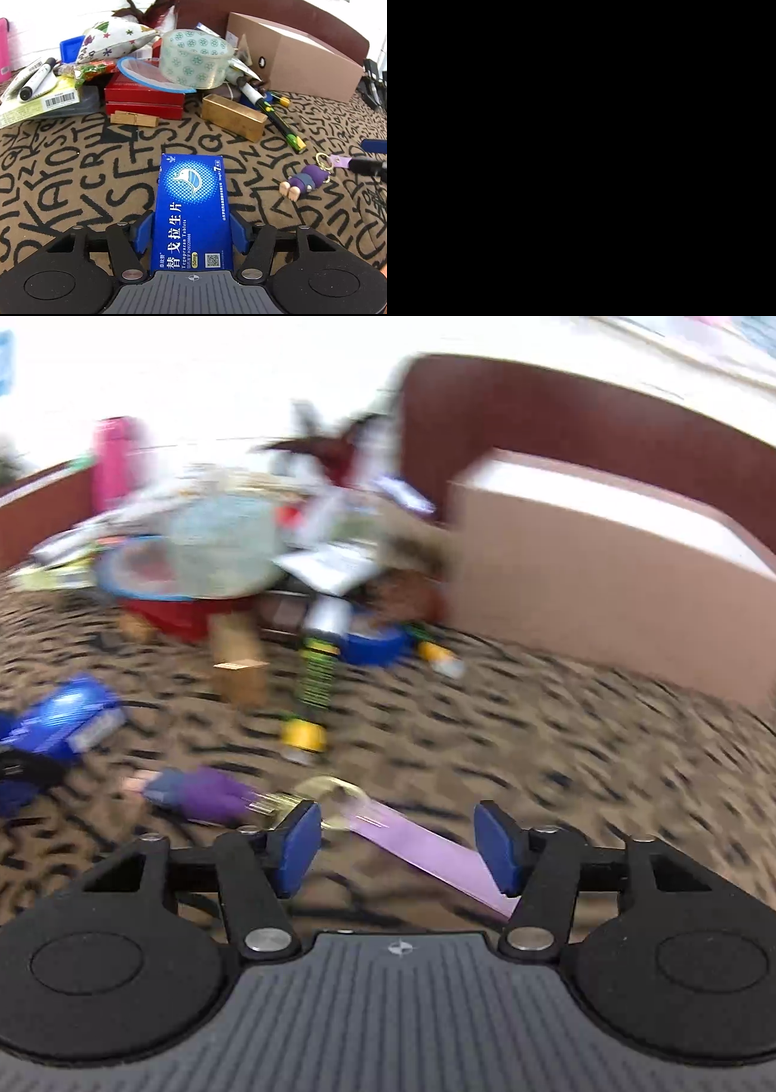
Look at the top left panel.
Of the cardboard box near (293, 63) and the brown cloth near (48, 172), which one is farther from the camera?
the cardboard box
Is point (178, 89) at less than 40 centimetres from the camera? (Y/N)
Y
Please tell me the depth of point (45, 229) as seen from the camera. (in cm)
approx. 13 centimetres
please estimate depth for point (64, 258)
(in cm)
approx. 6 centimetres
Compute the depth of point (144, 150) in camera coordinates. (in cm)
approx. 21 centimetres
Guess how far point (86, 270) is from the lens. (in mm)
approx. 54 millimetres
